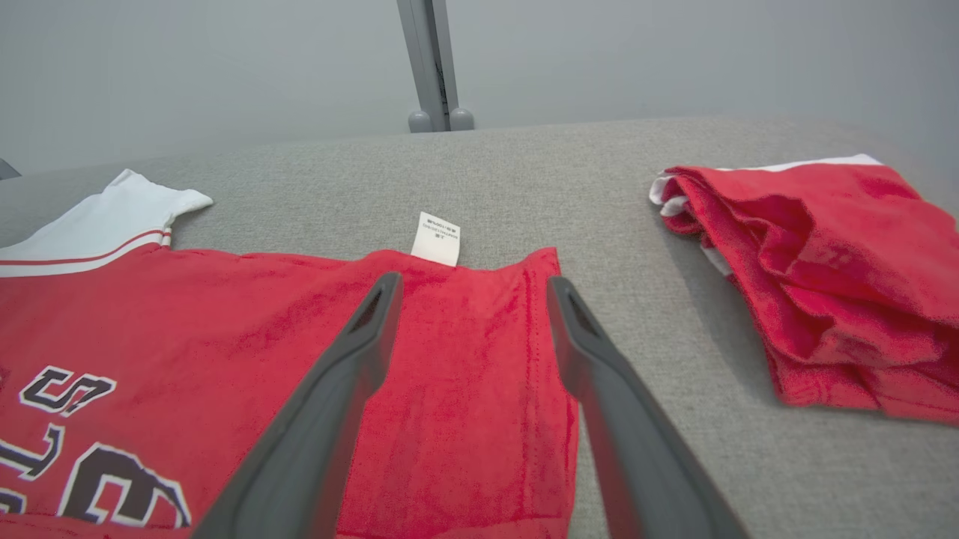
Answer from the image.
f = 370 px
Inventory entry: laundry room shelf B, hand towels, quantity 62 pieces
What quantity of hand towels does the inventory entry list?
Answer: The entry lists 62 pieces.
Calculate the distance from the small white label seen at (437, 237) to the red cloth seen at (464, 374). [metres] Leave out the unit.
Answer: 0.077
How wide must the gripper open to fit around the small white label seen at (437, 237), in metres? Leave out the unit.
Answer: 0.025
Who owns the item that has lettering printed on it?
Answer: The photo can't show who owns it, so I can't tell.
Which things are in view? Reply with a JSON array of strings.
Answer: ["red and white cloth with black lettering", "crumpled red and white cloth", "white tag", "grey fabric-covered surface", "two grey gripper fingers", "grey metal legs or posts", "pale wall or panel"]
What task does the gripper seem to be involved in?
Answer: It seems to be handling, and perhaps folding or spreading out, red cloth items on a grey surface.
